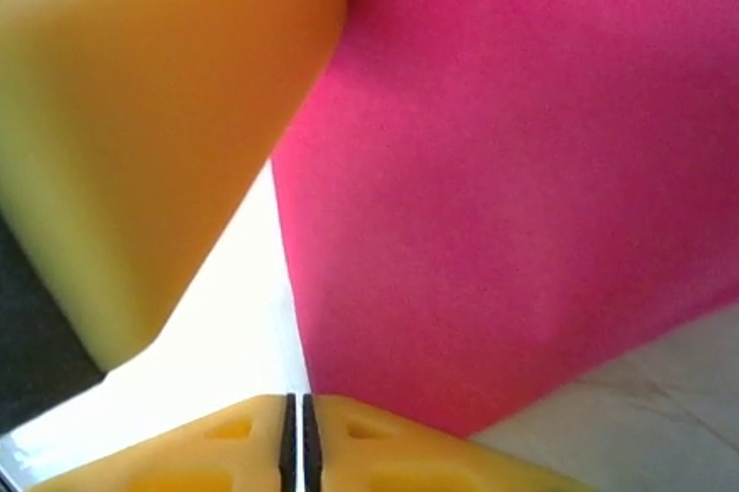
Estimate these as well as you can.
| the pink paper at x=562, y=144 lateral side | right |
